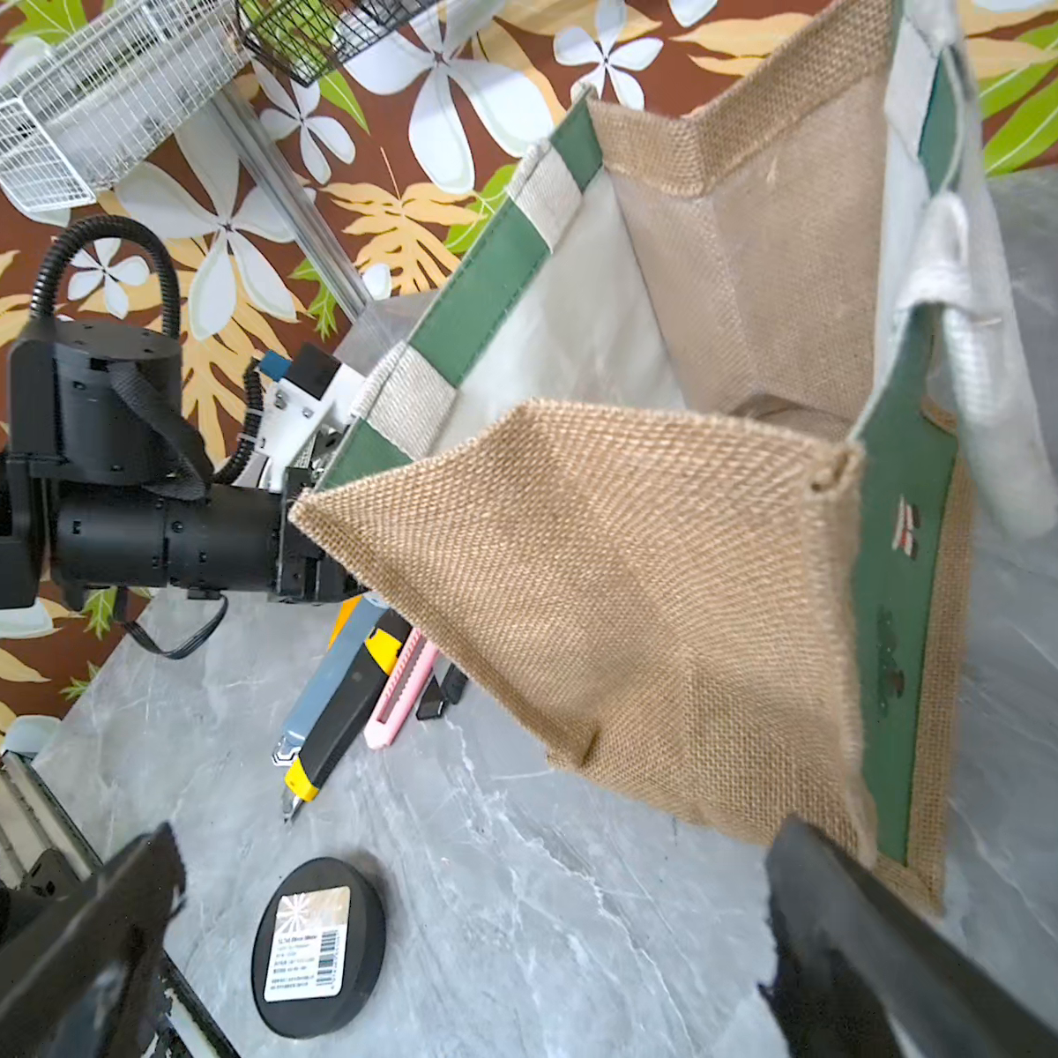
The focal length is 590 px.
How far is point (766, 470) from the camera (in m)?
0.125
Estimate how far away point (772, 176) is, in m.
0.262
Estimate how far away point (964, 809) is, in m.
0.253
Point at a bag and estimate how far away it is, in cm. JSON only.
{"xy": [642, 487], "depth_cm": 16.3}
